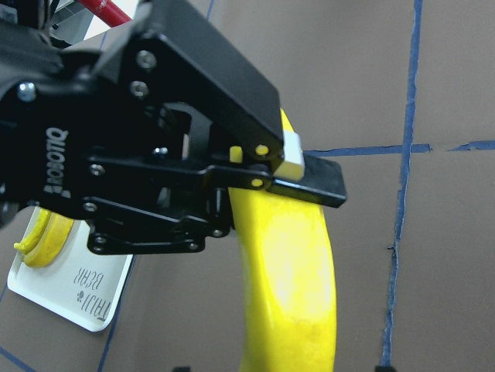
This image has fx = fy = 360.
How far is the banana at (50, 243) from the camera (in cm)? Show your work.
Real size ~ 4.1 cm
Endpoints: (41, 237), (60, 249)
Size in the image = sqrt((60 - 41)**2 + (249 - 237)**2) = 22 px
Depth = focal length * real size / size in the image = 360 * 4.1 / 22 = 67.1 cm
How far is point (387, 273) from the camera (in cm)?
35.7
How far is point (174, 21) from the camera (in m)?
0.12
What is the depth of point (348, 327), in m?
0.36
